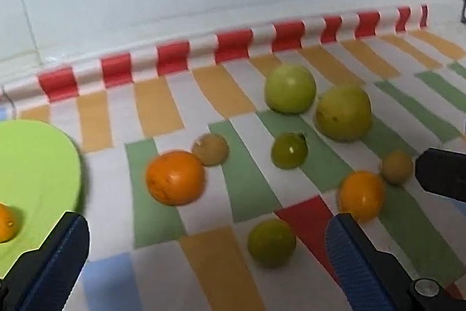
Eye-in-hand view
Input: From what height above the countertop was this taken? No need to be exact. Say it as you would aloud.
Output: Eight inches
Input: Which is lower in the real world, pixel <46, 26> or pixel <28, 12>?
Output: Pixel <46, 26>
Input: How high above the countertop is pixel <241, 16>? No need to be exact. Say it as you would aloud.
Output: Two inches
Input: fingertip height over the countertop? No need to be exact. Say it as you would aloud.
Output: Three inches
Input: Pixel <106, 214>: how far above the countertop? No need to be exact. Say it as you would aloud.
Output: Zero inches
